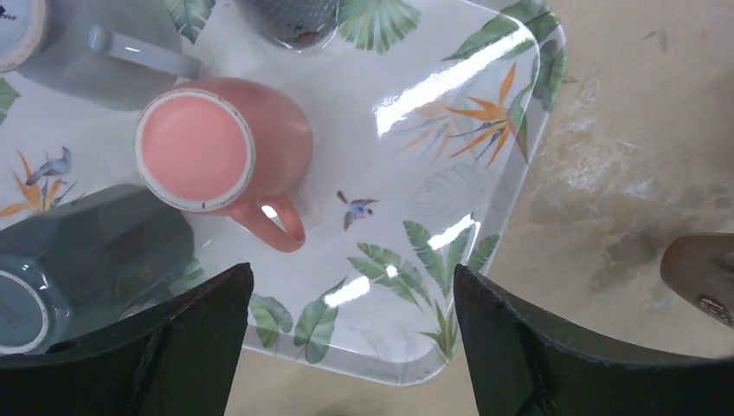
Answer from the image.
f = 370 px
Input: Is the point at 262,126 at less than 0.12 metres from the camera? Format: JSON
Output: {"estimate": false}
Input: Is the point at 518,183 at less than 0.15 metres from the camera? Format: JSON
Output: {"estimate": false}
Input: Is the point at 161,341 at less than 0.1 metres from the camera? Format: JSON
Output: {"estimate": true}
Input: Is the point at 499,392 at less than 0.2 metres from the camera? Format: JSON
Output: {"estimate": true}
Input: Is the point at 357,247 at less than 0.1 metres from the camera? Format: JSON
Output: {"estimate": false}
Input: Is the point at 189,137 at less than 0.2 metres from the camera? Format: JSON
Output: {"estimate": true}
